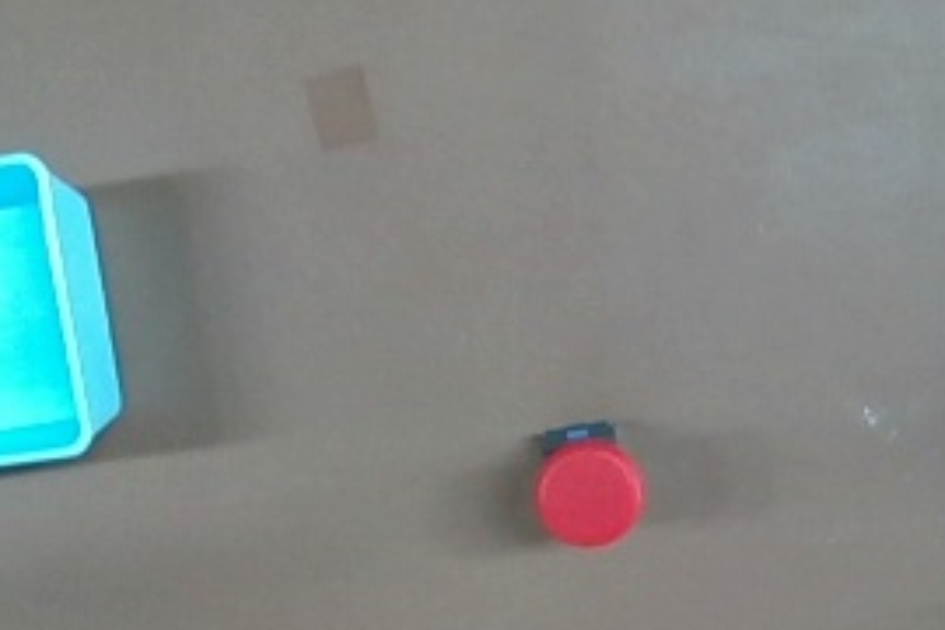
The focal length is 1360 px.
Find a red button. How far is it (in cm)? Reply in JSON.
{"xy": [589, 477], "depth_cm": 48.5}
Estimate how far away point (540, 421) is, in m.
0.553
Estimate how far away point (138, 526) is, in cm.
56.7
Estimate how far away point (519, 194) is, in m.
0.538
